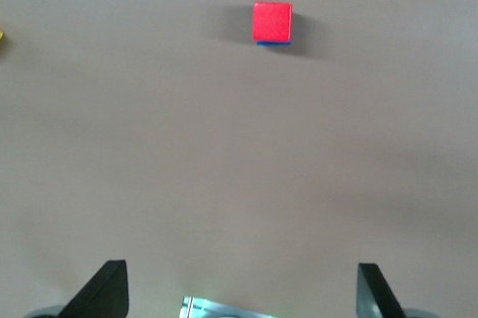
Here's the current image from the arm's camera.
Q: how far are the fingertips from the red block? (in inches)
16.9 in
